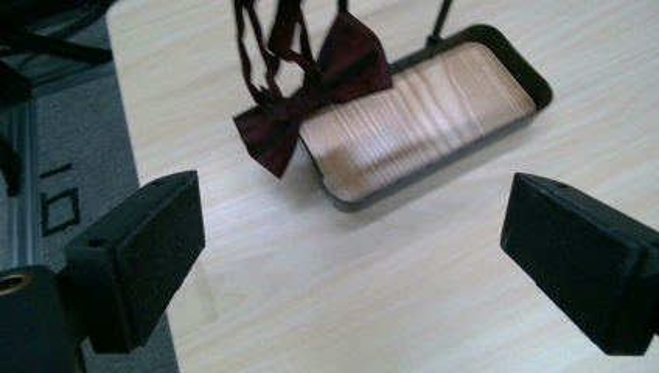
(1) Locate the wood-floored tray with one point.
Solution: (434,115)
